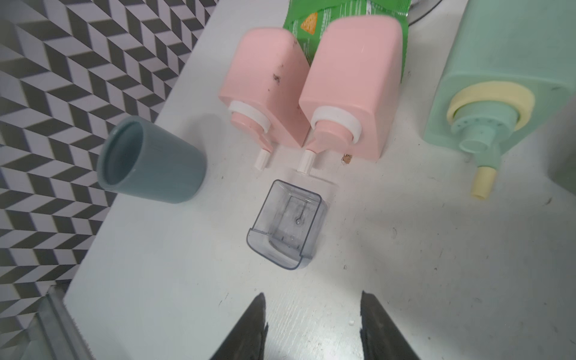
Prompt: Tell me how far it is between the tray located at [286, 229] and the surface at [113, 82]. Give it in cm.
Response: 36.7 cm.

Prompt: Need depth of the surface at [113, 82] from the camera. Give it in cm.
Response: 32.3 cm.

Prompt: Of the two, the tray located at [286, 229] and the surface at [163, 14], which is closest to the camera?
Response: The tray located at [286, 229].

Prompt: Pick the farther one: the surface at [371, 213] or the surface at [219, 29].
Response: The surface at [219, 29].

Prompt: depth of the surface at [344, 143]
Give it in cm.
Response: 14.2 cm.

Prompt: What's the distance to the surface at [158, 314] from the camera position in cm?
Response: 23.4 cm.

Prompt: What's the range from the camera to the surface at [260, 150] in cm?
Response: 22.5 cm.

